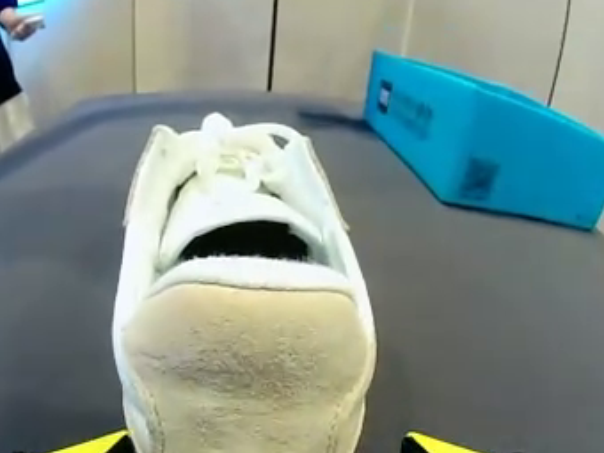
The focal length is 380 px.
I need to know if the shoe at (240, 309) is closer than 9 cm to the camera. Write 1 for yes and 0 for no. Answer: 1
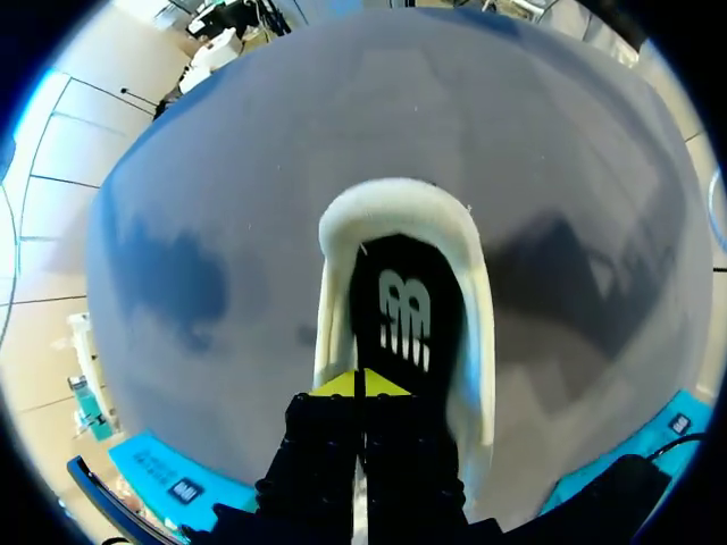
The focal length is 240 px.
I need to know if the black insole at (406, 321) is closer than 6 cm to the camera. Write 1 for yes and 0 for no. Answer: 0
